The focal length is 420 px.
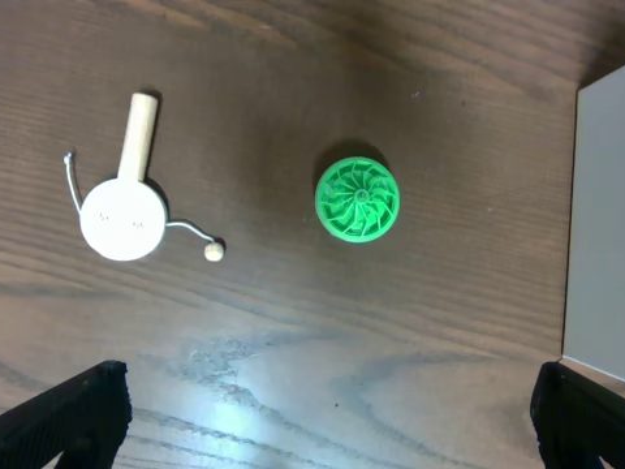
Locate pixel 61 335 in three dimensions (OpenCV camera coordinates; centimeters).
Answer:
(-15.7, 6.3, 26.8)

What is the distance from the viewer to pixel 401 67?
28.5 cm

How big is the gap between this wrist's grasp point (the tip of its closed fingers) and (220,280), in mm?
189

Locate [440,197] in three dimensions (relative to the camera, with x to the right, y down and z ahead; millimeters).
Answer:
(87, -25, 284)

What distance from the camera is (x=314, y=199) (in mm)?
279

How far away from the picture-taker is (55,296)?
0.879 ft

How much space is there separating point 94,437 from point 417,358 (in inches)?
9.05

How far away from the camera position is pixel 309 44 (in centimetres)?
28.2

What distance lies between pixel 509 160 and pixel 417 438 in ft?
0.649

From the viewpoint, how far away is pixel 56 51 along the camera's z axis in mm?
273

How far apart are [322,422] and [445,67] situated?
0.252 metres

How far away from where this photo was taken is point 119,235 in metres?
0.262

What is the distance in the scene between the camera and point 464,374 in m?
0.280

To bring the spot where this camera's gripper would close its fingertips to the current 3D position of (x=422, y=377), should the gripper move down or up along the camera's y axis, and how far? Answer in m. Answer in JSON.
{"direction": "down", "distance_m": 0.061}

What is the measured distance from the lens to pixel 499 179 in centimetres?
28.6

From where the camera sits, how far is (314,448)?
0.898 feet

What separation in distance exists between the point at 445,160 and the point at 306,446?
0.210 meters

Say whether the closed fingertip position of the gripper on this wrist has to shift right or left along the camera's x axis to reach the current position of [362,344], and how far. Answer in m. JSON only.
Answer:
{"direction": "right", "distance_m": 0.031}

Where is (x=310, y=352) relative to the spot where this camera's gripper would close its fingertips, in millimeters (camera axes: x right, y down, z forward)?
(-3, 43, 181)

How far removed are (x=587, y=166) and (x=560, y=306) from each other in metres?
0.097

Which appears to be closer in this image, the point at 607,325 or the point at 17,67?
the point at 607,325

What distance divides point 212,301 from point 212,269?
2.1cm

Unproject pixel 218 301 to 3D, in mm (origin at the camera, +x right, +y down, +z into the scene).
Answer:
(-60, 43, 274)

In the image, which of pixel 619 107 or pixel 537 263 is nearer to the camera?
pixel 619 107
